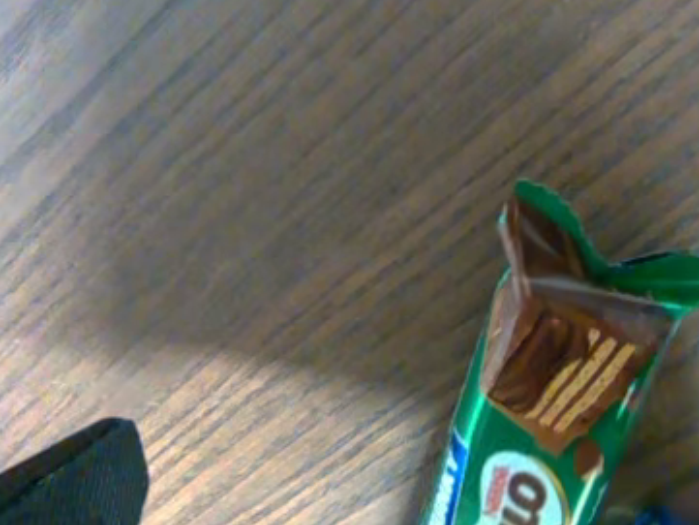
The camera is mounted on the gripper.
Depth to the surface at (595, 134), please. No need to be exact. 11 centimeters
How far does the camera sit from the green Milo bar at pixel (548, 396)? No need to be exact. 10 centimeters
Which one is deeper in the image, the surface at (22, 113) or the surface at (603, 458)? the surface at (22, 113)
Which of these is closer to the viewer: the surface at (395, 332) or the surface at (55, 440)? the surface at (395, 332)
